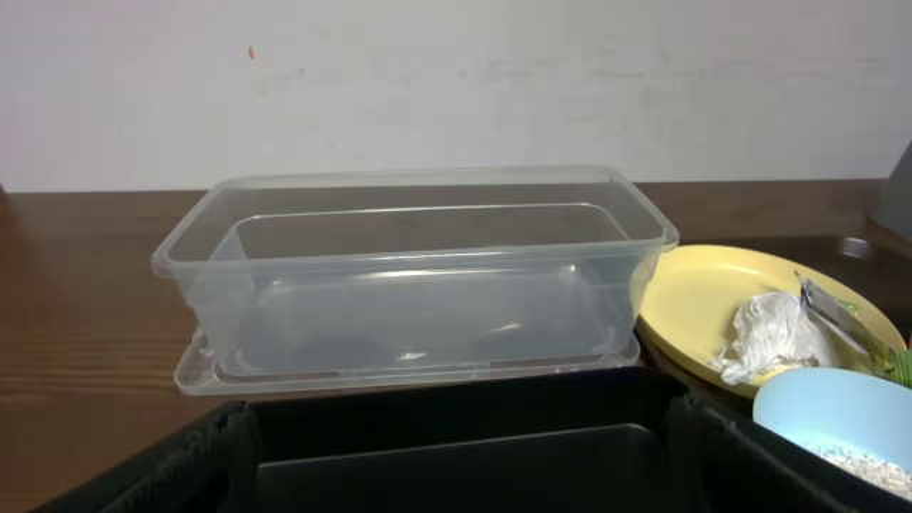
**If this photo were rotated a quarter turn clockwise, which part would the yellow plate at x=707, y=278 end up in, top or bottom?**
bottom

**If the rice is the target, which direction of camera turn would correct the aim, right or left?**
right

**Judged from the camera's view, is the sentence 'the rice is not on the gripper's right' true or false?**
false

